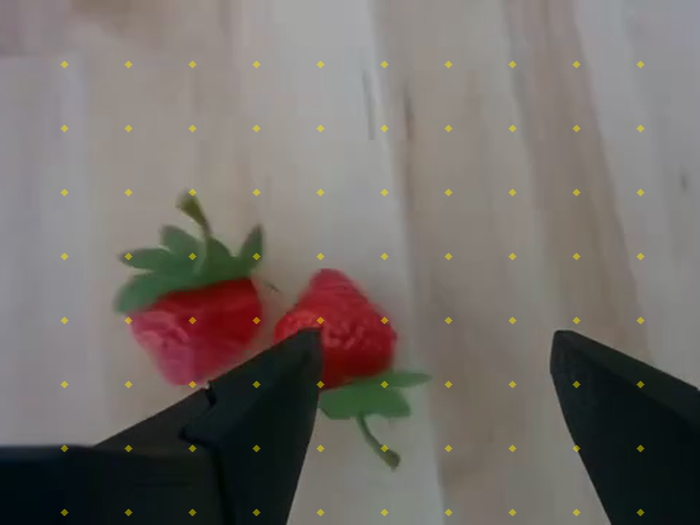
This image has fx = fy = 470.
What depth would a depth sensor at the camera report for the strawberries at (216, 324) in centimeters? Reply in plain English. 11.4cm, roughly.
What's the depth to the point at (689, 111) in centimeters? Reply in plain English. 14.3cm or so.
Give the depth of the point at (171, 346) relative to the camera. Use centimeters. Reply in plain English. 11.2cm or so.
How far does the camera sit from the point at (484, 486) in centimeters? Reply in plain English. About 12.9cm.
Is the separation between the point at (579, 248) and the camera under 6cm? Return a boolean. False
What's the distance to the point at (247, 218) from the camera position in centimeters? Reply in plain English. It's 13.6cm away.
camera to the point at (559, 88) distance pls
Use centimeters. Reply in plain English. Somewhere near 14.3cm.
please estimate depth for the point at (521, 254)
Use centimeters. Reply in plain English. Its depth is about 13.7cm.
